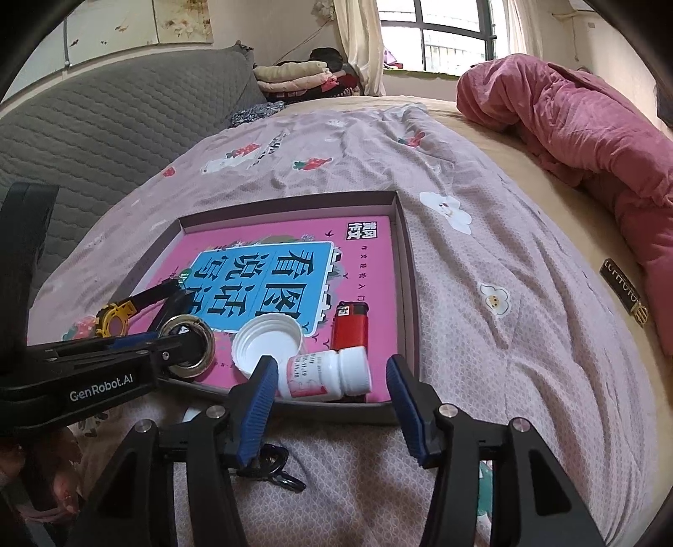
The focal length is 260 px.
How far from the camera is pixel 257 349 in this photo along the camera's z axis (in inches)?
6.61

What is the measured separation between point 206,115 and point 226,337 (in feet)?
3.60

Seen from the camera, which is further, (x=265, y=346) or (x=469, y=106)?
(x=469, y=106)

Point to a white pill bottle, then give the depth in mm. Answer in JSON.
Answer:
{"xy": [328, 375], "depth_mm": 123}

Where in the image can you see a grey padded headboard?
(105, 118)

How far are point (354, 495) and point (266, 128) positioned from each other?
89.8cm

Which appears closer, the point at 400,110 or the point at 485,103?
the point at 485,103

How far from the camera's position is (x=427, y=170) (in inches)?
14.43

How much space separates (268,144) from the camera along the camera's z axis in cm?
56.4

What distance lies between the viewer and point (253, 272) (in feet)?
0.78

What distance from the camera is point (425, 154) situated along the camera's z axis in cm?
41.5

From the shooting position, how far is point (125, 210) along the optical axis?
1.512ft

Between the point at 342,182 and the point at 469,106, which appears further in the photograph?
the point at 469,106

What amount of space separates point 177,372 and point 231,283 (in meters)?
0.10

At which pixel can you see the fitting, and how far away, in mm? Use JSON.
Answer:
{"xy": [209, 346], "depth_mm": 164}

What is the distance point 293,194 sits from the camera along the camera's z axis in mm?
356

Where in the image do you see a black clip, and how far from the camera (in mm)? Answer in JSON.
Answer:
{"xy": [274, 467], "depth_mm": 120}

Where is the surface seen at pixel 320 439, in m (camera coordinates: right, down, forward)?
(-0.009, 0.090, 0.135)

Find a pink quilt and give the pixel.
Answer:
[589, 126]

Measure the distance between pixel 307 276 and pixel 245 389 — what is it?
145 millimetres

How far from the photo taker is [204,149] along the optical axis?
2.130 feet

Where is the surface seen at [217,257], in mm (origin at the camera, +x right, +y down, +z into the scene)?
(-135, -36, 268)
